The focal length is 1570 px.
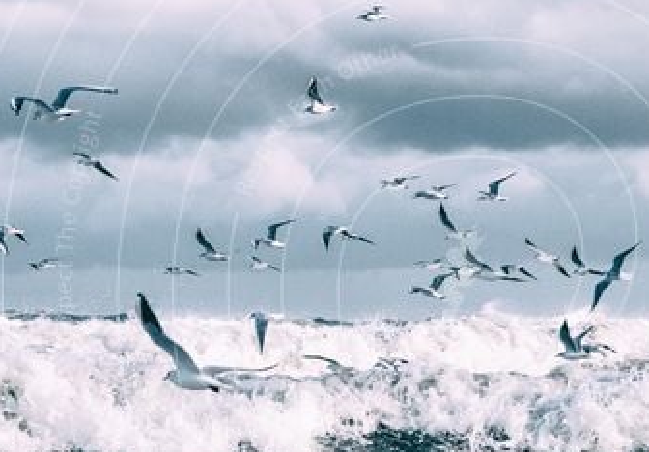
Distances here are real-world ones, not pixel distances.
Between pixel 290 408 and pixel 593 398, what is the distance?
7.55 meters

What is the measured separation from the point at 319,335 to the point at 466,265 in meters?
27.0

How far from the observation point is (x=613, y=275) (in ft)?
104

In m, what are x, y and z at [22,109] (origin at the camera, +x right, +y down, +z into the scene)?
(-5.79, -2.23, 31.03)

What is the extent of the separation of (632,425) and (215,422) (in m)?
10.1

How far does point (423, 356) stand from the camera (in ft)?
217

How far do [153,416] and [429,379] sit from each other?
7.90 meters

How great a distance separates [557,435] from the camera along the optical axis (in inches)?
1481

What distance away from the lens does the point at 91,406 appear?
124 ft

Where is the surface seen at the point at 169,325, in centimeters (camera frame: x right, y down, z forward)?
(-620, 400, 6333)

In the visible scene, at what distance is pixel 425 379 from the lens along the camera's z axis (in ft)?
136

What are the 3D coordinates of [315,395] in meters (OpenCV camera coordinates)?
(-0.23, 4.31, 39.97)

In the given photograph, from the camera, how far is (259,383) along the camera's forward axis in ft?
136

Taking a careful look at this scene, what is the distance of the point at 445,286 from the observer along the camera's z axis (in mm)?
38688

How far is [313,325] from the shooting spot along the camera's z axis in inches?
2706

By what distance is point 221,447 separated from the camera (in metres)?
36.8
